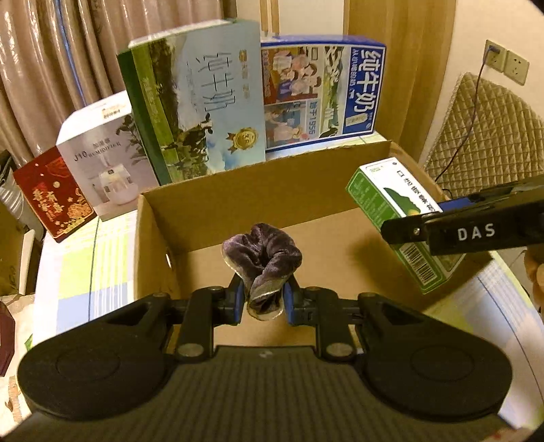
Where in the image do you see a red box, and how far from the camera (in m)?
[51,197], 0.315 m

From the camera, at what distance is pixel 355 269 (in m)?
0.32

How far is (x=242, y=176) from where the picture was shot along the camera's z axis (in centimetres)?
28.0

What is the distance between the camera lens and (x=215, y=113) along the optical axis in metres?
0.36

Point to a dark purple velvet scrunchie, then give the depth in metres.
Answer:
(263, 258), 0.136 metres

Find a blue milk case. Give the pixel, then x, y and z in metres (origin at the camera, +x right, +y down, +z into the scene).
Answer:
(323, 91), at (0.110, -0.236, 0.434)

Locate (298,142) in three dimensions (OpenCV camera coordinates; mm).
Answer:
(66, -150, 506)

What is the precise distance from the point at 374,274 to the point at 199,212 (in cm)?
24.4

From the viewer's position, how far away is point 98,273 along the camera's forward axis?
1.080ft

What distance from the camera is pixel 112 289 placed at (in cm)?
31.3

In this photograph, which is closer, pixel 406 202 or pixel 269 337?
pixel 406 202

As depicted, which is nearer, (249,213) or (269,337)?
(269,337)

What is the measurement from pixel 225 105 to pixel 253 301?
12.52 inches

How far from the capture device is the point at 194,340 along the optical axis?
0.213ft

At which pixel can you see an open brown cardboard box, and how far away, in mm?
(237, 201), 306 mm

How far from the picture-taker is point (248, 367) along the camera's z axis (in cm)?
5.4

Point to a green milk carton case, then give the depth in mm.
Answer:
(197, 101), 332 mm

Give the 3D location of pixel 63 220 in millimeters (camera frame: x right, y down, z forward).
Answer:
(-365, 8, 351)

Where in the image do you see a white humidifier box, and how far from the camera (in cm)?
(101, 149), 31.1 cm

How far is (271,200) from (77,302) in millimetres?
334

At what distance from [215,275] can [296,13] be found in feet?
2.35

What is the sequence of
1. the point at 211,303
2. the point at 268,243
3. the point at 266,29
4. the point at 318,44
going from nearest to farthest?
1. the point at 211,303
2. the point at 268,243
3. the point at 318,44
4. the point at 266,29

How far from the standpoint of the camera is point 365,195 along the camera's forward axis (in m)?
0.20
